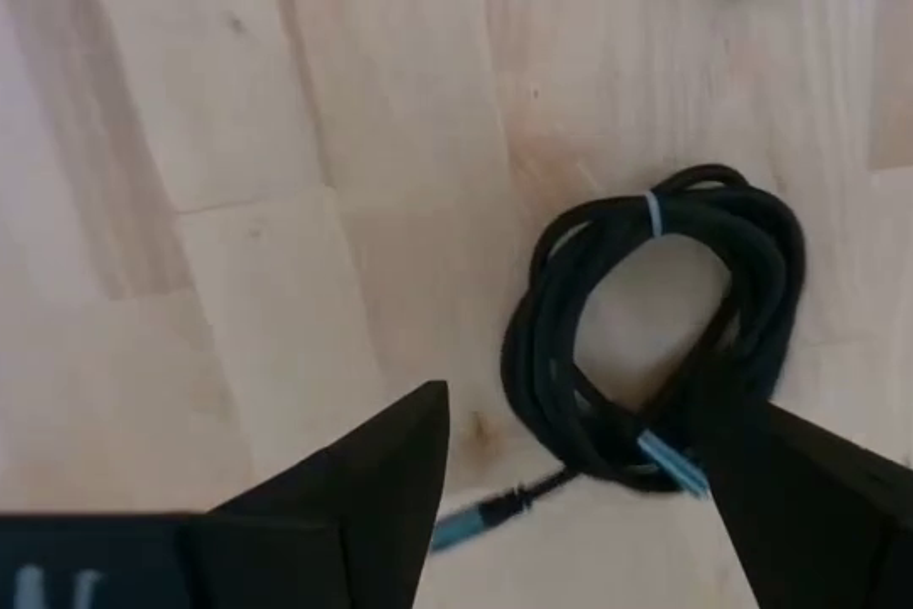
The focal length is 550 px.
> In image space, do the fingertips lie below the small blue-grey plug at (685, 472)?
no
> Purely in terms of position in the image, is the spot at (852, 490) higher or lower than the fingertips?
lower
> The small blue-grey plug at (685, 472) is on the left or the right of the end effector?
right
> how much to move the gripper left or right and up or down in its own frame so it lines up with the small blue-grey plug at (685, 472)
right by 3.3 centimeters / down by 3.2 centimeters
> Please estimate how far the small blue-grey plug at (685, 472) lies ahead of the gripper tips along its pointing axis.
approx. 2.0 centimeters
